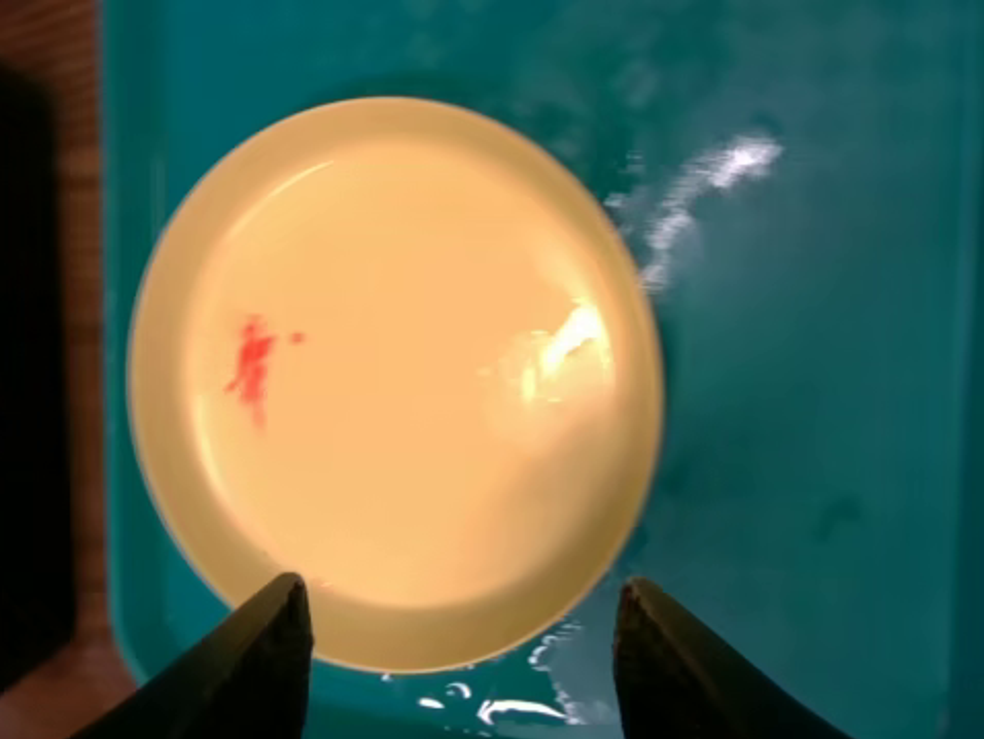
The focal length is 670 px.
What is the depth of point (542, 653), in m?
0.224
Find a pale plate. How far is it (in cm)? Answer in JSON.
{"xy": [394, 363], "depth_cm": 23.2}
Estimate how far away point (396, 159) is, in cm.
22.6
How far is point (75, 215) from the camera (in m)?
0.275
